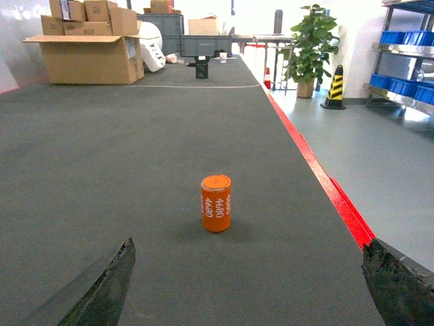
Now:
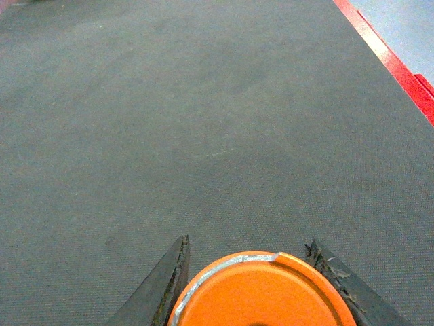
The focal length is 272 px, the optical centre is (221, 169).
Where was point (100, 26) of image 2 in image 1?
[106, 112]
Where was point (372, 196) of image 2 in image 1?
[289, 245]
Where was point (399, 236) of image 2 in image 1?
[302, 270]
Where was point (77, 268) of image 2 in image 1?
[56, 275]
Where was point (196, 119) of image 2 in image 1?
[173, 184]
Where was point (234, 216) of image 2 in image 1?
[190, 249]
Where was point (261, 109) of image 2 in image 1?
hidden
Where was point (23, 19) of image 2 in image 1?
[39, 96]
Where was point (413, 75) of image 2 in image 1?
[328, 177]
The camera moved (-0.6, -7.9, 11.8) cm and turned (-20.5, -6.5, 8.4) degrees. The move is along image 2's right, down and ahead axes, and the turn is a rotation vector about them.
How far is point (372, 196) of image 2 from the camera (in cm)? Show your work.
Match in image 1: (289, 245)
Lens distortion: small
With the camera's turn undone = (289, 245) rotated by (20.5, 6.5, -8.4) degrees = (324, 134)
Shift in y = 134 - 196 = -62 px
Pixels from centre = 134 - 169 = -35 px
Depth = (focal length * move down - pixels from centre * move ahead) / shift = (272 * (-7.9) - (-35) * 11.8) / (-62) = (-2148.8 - (-413)) / (-62) = -1735.8 / (-62) = 28.0 cm
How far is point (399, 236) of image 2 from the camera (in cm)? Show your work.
Match in image 1: (302, 270)
Lens distortion: small
With the camera's turn undone = (302, 270) rotated by (20.5, 6.5, -8.4) degrees = (338, 156)
Shift in y = 156 - 236 = -80 px
Pixels from centre = 156 - 169 = -13 px
Depth = (focal length * move down - pixels from centre * move ahead) / shift = (272 * (-7.9) - (-13) * 11.8) / (-80) = (-2148.8 - (-153.4)) / (-80) = -1995.4 / (-80) = 24.9 cm
